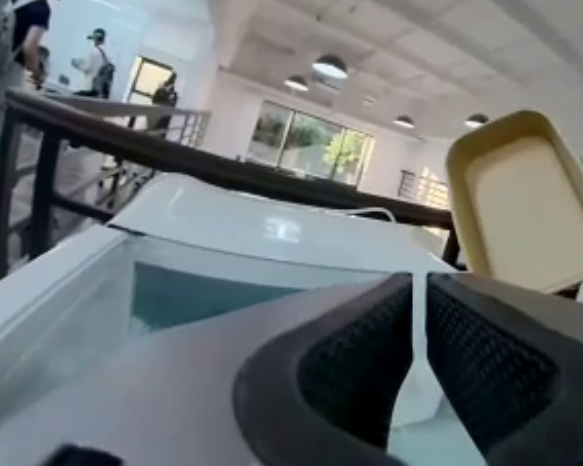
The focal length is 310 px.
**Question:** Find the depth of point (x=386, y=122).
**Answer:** 6.86 meters

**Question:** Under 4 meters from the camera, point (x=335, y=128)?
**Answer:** no

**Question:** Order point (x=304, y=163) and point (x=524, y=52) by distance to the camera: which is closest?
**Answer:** point (x=524, y=52)

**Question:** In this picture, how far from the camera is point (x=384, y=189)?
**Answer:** 7.27 meters

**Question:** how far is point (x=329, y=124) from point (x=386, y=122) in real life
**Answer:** 1.40 meters

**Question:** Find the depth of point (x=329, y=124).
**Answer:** 6.96 meters

